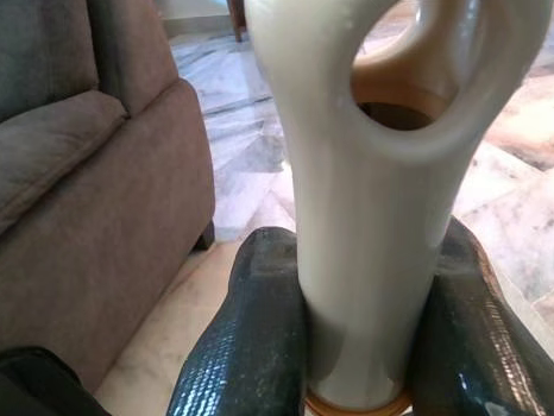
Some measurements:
From the camera, how far is the broom handle at (378, 177)? Roughly is fine.
Answer:
Approx. 2 inches.
Please compute the straight-line distance between the surface at (473, 306) and the surface at (104, 71). Roughly is fine.
Answer:
Approx. 37 inches.
Estimate depth: the surface at (359, 174). Roughly is fine.
Answer:
Approx. 2 inches.
Looking at this photo, what's the depth of the surface at (407, 292)? Roughly is fine.
Answer:
Approx. 3 inches.
Give the depth of the surface at (258, 243) relative to the camera. Roughly is fine.
Answer:
Approx. 3 inches.
What's the camera-distance offset of the surface at (104, 71) beyond the surface at (473, 306)? Roughly is fine.
Answer:
Approx. 33 inches.
Calculate the distance from the surface at (407, 292) to the surface at (102, 290). Roughly is fine.
Answer:
Approx. 34 inches.
how far apart the broom handle at (378, 177) and the surface at (74, 24)
Roughly is fine.
Answer:
Approx. 36 inches.
